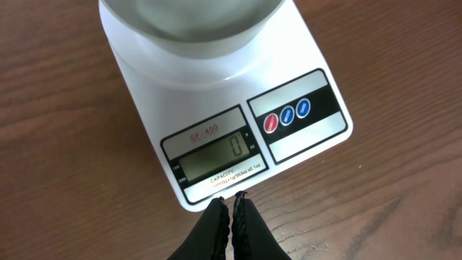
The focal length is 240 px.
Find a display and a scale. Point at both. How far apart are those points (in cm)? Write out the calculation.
Display: at (228, 150), depth ≈ 18.0 cm
Scale: at (236, 129), depth ≈ 18.1 cm
Offset in the image plane ≈ 1.7 cm
Depth offset = 18.1 - 18.0 = 0.1 cm
Distance = sqrt(offset in the image plane^2 + depth offset^2) = sqrt(1.7^2 + 0.1^2) = 1.7 cm
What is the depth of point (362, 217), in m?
0.193
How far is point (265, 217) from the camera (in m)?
0.191
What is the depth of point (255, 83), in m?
0.183
